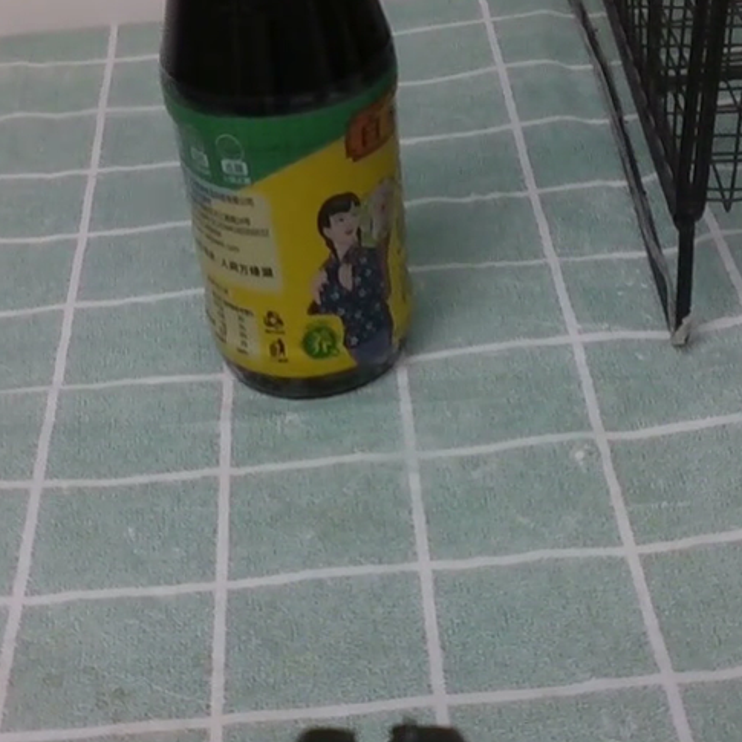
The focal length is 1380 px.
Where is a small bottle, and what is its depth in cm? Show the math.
Location: (276, 26)
Endpoints: (181, 161), (396, 147)
Apparent size = sqrt((396 - 181)**2 + (161 - 147)**2) = 215 px
Real size ~ 5.2 cm
Distance = focal length * real size / apparent size = 1380 * 5.2 / 215 = 33.4 cm
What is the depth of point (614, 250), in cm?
41.4
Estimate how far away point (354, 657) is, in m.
0.305
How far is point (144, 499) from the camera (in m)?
0.348
